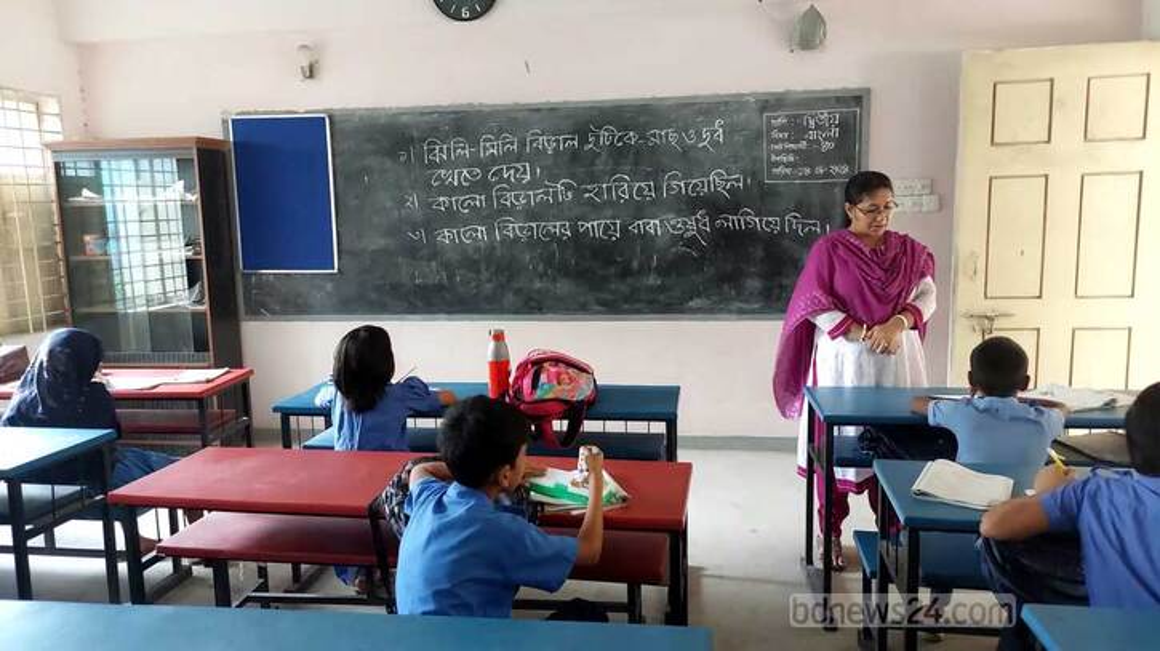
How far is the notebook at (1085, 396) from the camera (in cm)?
278.5
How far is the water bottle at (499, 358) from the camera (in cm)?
289.3
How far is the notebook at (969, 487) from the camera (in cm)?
193.9
